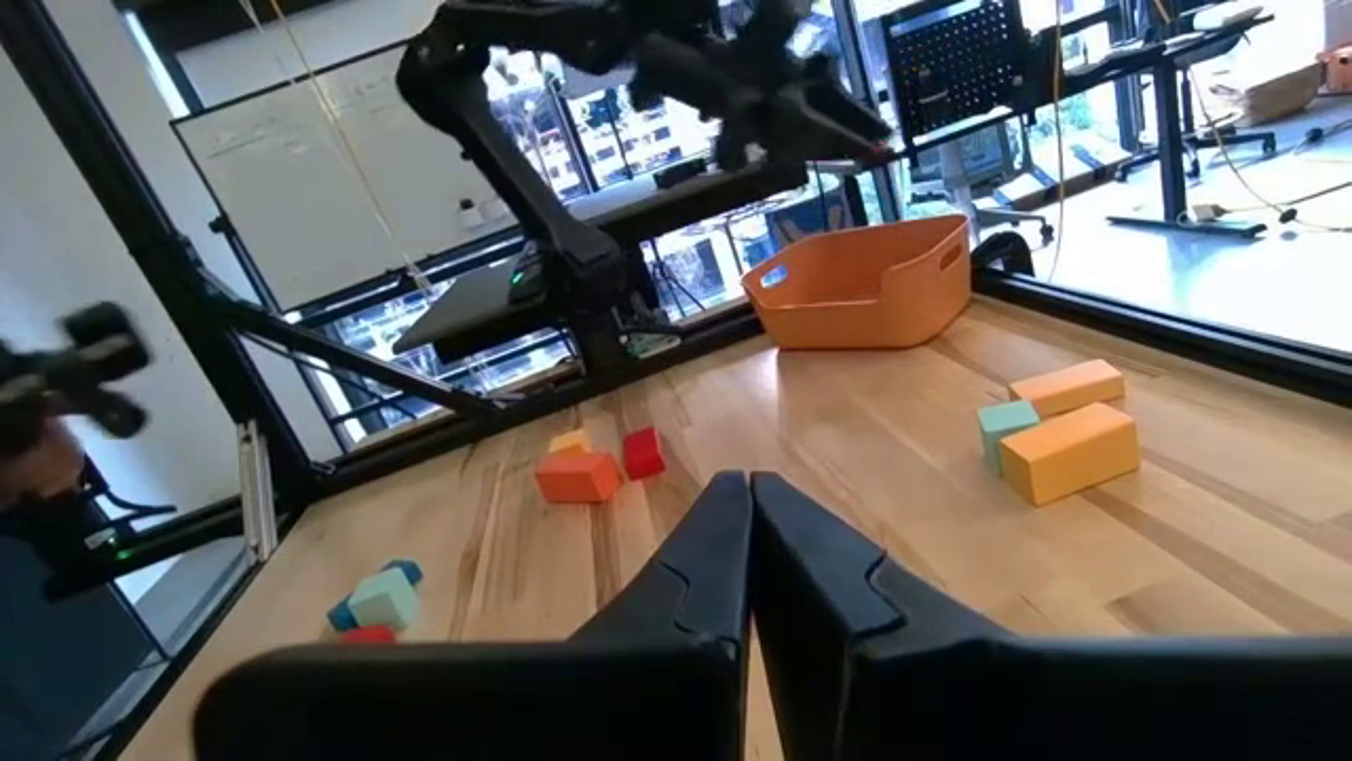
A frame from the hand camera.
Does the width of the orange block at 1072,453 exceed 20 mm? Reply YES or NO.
YES
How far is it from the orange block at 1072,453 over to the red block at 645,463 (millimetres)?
299 mm
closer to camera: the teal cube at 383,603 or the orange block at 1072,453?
The orange block
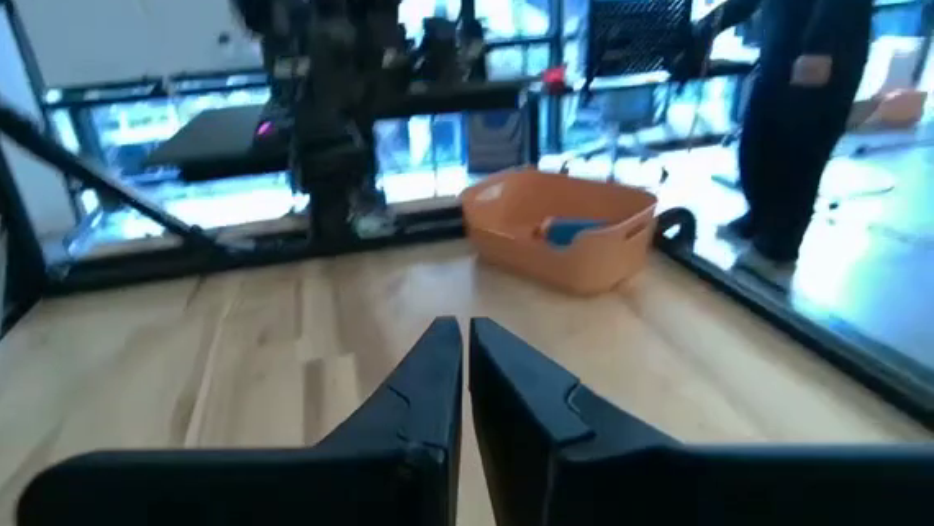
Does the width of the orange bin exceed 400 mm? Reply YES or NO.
NO
